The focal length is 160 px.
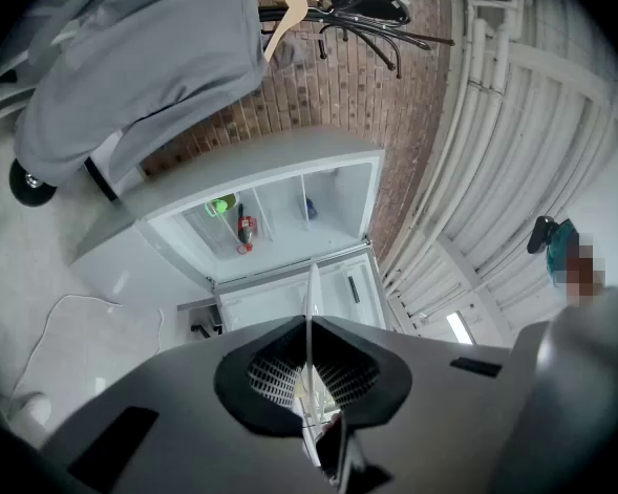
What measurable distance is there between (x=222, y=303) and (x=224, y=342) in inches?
29.90

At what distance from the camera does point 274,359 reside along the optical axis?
0.244 ft

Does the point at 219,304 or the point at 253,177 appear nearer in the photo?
the point at 253,177

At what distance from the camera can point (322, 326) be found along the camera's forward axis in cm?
8.9

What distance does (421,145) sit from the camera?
37.74 inches

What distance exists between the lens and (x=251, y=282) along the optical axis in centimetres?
71.5

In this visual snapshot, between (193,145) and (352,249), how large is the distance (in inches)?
37.01

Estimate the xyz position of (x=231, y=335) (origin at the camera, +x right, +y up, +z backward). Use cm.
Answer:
(-4.2, -4.9, -7.6)

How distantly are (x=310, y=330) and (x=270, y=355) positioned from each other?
35 millimetres

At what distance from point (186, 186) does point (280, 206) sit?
636 millimetres

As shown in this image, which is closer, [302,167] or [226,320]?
[302,167]

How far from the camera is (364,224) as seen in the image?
2.302ft

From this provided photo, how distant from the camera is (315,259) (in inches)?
29.98

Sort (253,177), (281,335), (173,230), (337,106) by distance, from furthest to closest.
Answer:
1. (337,106)
2. (173,230)
3. (253,177)
4. (281,335)

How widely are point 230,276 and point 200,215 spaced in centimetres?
34.2

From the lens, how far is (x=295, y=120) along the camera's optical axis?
0.691 m

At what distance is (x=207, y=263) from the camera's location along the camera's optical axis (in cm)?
69.6

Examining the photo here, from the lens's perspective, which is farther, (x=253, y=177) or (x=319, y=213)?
(x=319, y=213)

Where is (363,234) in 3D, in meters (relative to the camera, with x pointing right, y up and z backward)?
(0.270, 0.061, -0.760)

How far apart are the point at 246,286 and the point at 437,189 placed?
6.105ft

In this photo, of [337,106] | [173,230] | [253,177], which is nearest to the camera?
[253,177]

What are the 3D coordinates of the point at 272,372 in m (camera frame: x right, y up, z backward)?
(-0.020, -0.069, -0.073)

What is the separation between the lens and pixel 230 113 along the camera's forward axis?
0.543 metres
